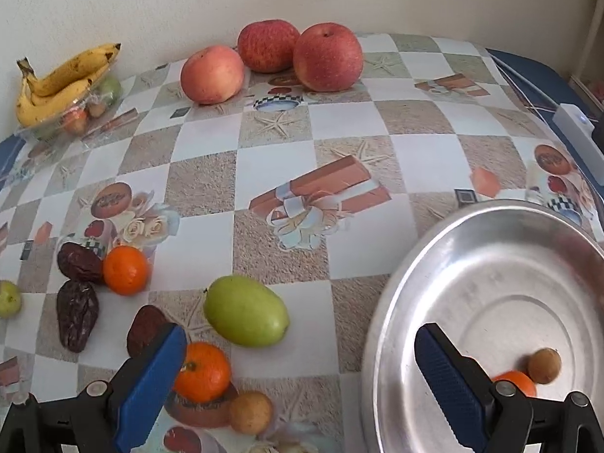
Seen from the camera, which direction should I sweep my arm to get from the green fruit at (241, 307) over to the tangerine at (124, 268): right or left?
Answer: Left
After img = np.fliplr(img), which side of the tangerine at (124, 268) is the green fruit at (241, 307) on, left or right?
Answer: Left
